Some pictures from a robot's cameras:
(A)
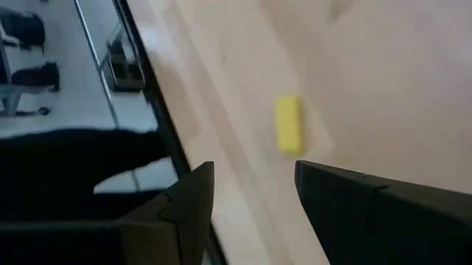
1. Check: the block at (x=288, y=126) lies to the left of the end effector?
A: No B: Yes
A
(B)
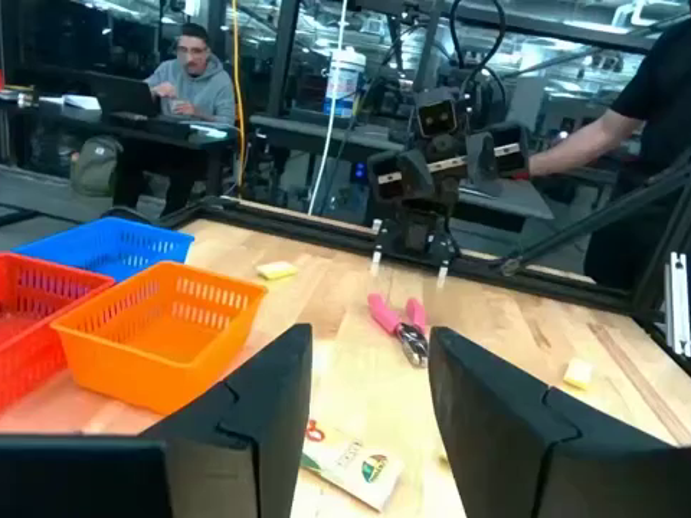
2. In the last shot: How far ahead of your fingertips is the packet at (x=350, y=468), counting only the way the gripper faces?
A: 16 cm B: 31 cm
A
